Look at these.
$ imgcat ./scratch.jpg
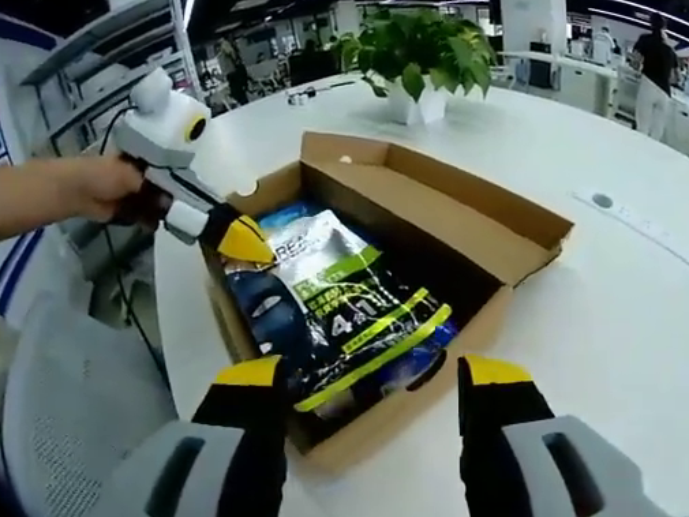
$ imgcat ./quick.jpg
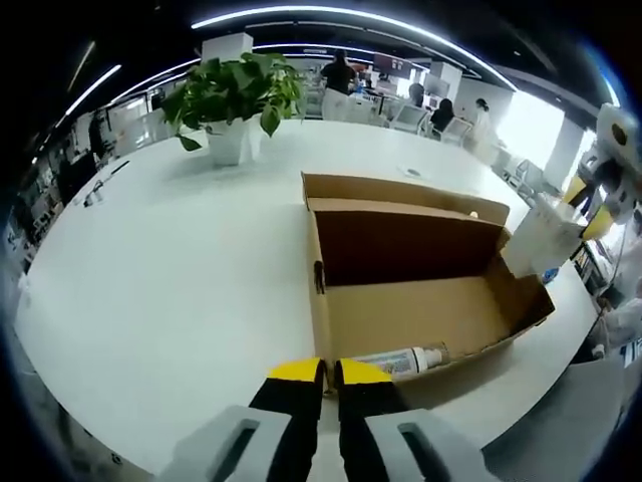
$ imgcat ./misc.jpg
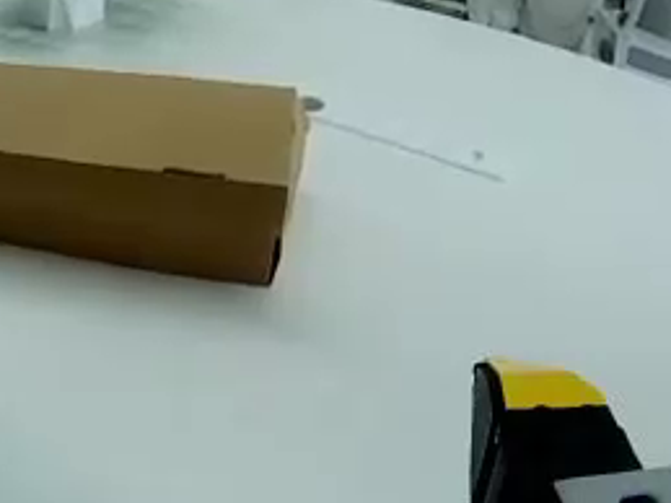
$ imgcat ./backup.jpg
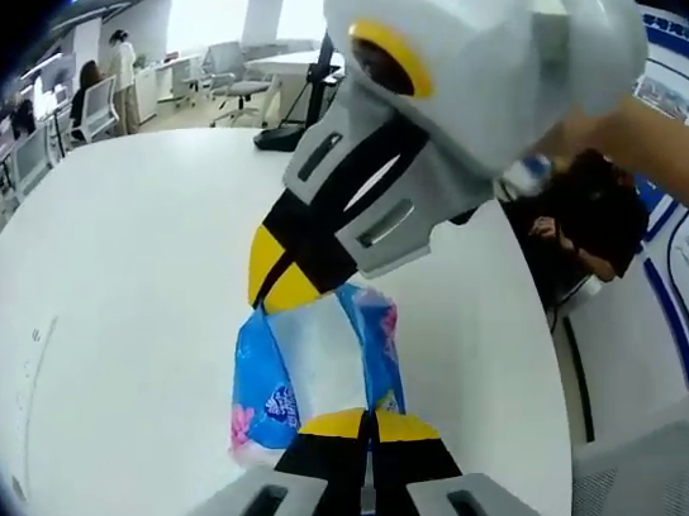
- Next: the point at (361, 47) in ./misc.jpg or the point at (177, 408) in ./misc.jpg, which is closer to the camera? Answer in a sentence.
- Looking at the point at (361, 47) in ./misc.jpg and the point at (177, 408) in ./misc.jpg, the camera sits closer to the point at (177, 408) in ./misc.jpg.
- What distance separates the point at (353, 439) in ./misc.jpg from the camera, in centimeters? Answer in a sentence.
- The point at (353, 439) in ./misc.jpg is at a depth of 31.7 cm.
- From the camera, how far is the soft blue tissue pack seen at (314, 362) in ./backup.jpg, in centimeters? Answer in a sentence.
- The range from the camera to the soft blue tissue pack seen at (314, 362) in ./backup.jpg is 19.0 cm.
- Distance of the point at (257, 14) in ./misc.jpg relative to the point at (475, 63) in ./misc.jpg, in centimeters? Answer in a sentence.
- The actual distance between the point at (475, 63) in ./misc.jpg and the point at (257, 14) in ./misc.jpg is close to 39.4 cm.
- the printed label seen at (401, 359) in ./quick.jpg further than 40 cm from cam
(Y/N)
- N
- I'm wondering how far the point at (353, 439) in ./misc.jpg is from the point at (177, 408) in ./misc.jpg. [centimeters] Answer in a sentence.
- The estimated distance from the point at (353, 439) in ./misc.jpg to the point at (177, 408) in ./misc.jpg is 10.6 cm.
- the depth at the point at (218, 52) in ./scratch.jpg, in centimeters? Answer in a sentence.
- Along the camera's viewing axis, the point at (218, 52) in ./scratch.jpg is 458.4 cm out.
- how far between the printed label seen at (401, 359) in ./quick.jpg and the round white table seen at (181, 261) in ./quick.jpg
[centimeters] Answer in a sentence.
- A straight line from the printed label seen at (401, 359) in ./quick.jpg to the round white table seen at (181, 261) in ./quick.jpg would be 30.5 cm long.
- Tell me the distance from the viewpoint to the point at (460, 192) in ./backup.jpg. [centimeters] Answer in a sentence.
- The point at (460, 192) in ./backup.jpg lies at roughly 9.2 cm from the camera.
